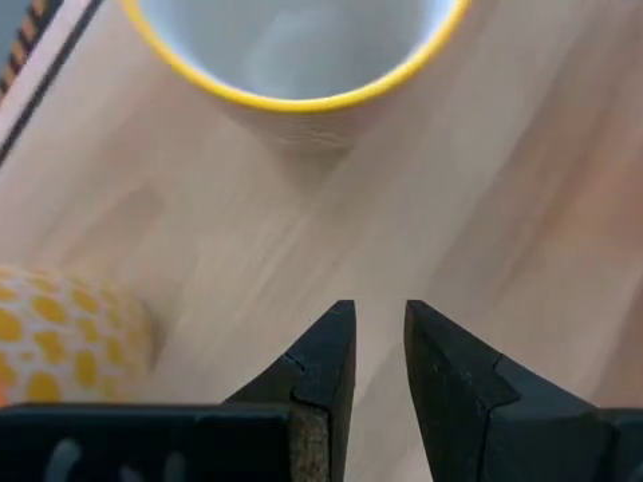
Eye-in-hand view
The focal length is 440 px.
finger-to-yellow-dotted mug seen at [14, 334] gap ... 0.09 metres
